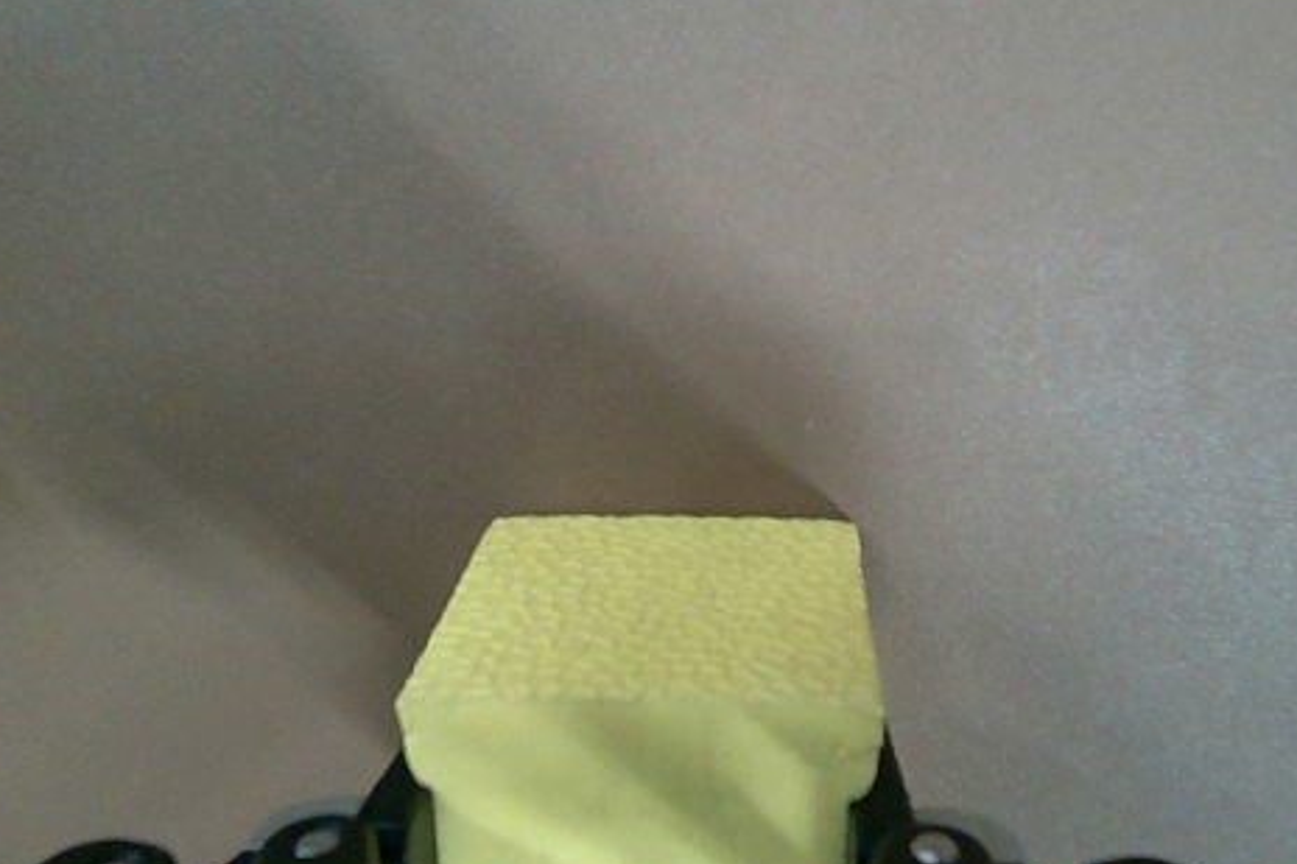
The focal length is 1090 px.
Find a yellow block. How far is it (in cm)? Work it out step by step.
Position in the image: (644, 703)
Edges: (417, 777), (870, 777)
Apparent size = 870 - 417 = 453 px
Physical size ≈ 5.4 cm
Depth = focal length · physical size / apparent size = 1090 · 5.4 / 453 = 13.0 cm
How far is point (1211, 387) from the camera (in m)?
0.17
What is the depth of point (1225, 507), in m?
0.18
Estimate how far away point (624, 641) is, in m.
0.13
